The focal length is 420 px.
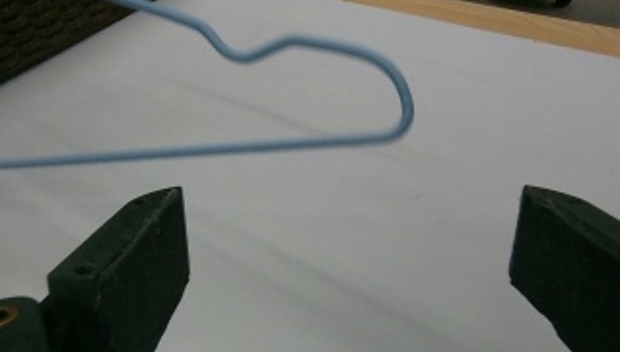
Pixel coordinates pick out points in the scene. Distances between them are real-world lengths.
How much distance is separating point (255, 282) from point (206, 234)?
4.8 cm

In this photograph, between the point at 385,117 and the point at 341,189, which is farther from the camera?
the point at 385,117

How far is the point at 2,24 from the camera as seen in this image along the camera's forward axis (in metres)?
0.39

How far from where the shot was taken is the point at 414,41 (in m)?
0.39

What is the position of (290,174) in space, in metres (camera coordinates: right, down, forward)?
(-0.013, -0.001, 0.286)

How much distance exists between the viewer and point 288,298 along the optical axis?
0.727 feet

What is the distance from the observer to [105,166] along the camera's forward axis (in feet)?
1.02

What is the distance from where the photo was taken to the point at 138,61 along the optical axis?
16.35 inches

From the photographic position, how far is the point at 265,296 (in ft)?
0.73

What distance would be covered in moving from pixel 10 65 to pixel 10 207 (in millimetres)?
189

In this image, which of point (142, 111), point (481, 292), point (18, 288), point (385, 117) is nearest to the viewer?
point (481, 292)

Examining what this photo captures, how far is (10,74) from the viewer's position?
1.337 ft

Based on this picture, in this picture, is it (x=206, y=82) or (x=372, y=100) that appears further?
(x=206, y=82)

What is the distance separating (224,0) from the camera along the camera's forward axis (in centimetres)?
49.6

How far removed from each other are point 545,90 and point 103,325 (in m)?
0.34

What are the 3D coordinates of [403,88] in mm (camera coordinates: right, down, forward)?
(71, -67, 323)

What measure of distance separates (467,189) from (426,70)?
13.5 cm

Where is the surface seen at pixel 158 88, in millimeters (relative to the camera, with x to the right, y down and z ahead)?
(-135, -78, 377)

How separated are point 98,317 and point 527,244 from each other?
0.281 feet

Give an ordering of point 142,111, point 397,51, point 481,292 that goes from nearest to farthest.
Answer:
point 481,292, point 142,111, point 397,51

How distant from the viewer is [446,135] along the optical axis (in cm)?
29.7

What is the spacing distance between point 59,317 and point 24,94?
0.41 m

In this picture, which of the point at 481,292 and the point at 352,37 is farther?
the point at 352,37
